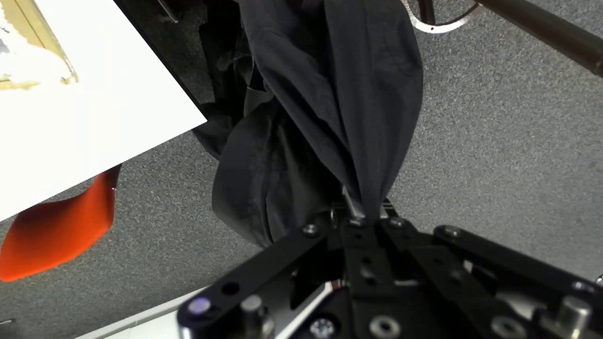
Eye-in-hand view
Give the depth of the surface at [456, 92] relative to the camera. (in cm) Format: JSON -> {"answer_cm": 173.7}
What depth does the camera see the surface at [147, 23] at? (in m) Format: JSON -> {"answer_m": 1.377}
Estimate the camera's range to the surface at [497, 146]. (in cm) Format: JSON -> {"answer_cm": 205.3}
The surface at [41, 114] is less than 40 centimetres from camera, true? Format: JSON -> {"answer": false}
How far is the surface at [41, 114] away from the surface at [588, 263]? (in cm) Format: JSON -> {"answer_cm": 449.4}
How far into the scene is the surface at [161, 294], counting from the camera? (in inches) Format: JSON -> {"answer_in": 103.0}
